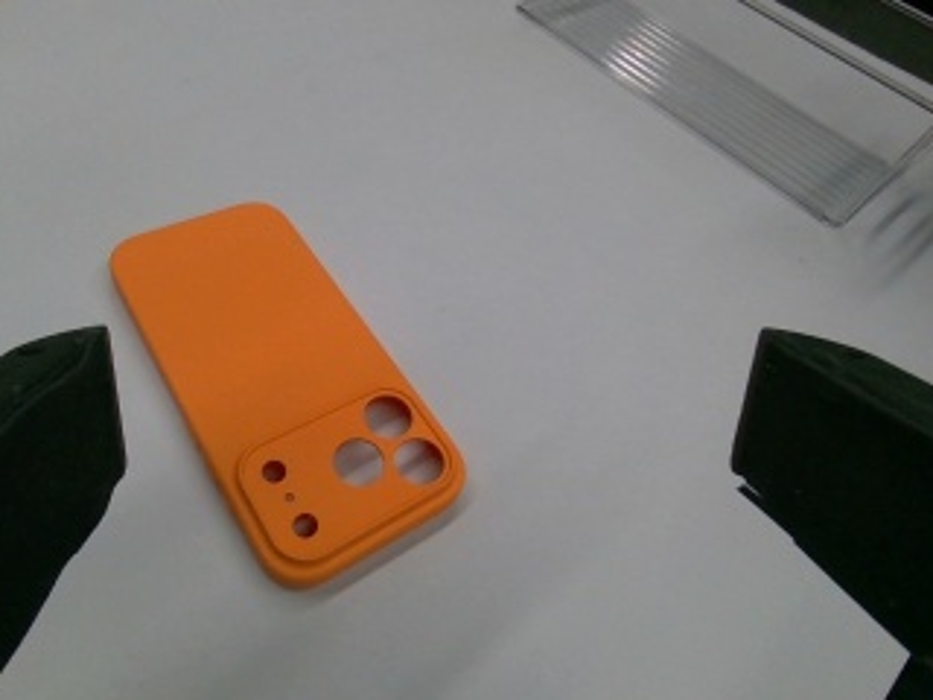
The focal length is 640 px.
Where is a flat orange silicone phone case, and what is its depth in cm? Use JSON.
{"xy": [281, 386], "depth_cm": 22.2}
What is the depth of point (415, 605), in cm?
19.8
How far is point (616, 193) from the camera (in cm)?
33.6
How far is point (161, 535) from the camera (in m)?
0.197
